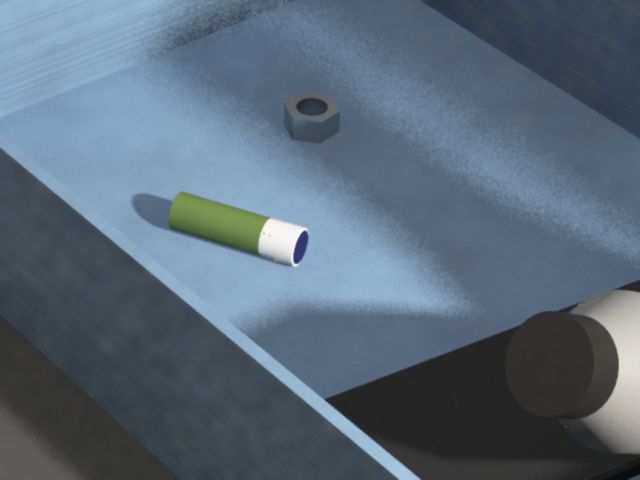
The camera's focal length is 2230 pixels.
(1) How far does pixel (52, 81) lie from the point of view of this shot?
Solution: 880 mm.
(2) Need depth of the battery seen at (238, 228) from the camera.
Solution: 799 mm.
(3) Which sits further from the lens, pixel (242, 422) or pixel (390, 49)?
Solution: Pixel (390, 49).
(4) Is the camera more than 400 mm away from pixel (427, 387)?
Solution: Yep.
